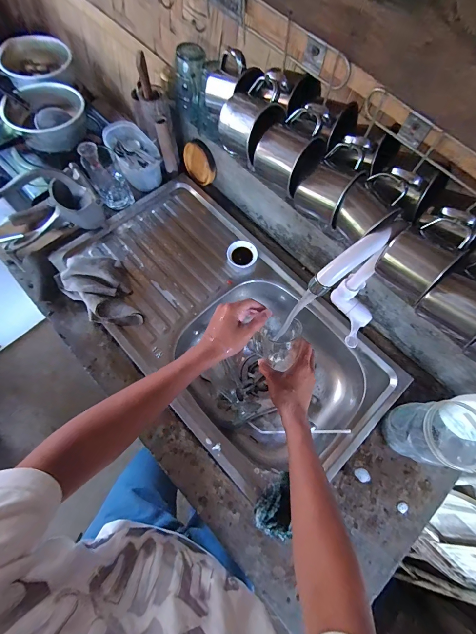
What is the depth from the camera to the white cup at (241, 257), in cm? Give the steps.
Opposite edges: (226, 255), (258, 255)
Physical size across the view ≈ 7.8 cm
Size in pixels = 258 − 226 = 32 px
Focal length ≈ 290 px
Depth = focal length × physical size ÷ size in pixels = 290 × 7.8 ÷ 32 = 70.7 cm
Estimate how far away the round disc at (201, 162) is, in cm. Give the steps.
Opposite edges: (188, 141), (209, 184)
Physical size across the view ≈ 12.3 cm
Size in pixels = √((209 − 188)² + (184 − 141)²) = 48 px
Depth = focal length × physical size ÷ size in pixels = 290 × 12.3 ÷ 48 = 74.3 cm
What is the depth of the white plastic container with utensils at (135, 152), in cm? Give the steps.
Opposite edges: (115, 122), (156, 189)
Physical size across the view ≈ 20.2 cm
Size in pixels = √((156 − 115)² + (189 − 122)²) = 79 px
Depth = focal length × physical size ÷ size in pixels = 290 × 20.2 ÷ 79 = 74.2 cm
